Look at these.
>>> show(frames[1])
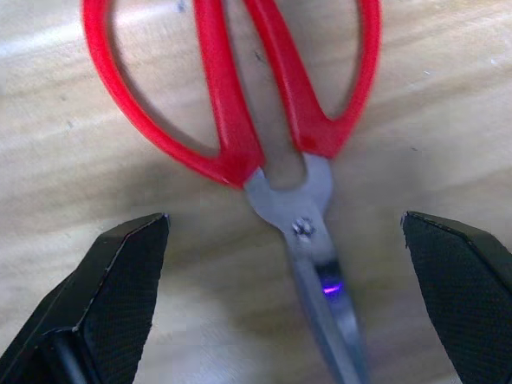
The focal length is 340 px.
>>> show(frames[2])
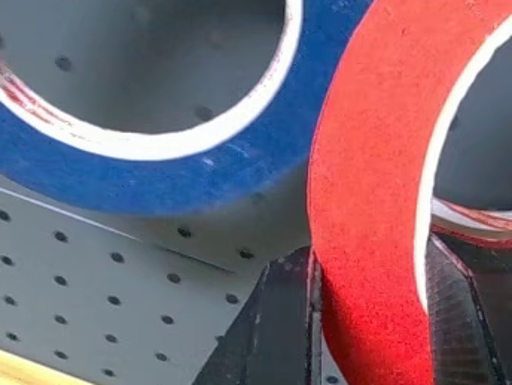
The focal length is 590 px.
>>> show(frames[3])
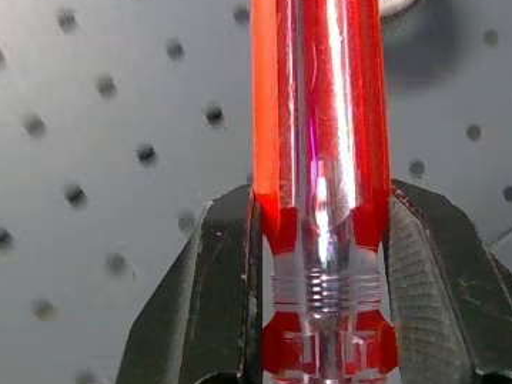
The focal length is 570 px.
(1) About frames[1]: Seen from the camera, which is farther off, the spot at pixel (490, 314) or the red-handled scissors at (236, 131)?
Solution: the red-handled scissors at (236, 131)
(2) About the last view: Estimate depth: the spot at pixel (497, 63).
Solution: about 21.6 centimeters
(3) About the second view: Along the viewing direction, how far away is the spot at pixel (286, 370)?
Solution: about 6.6 centimeters
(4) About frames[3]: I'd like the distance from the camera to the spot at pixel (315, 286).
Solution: about 9.4 centimeters
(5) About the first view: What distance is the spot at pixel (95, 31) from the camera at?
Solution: about 9.8 centimeters
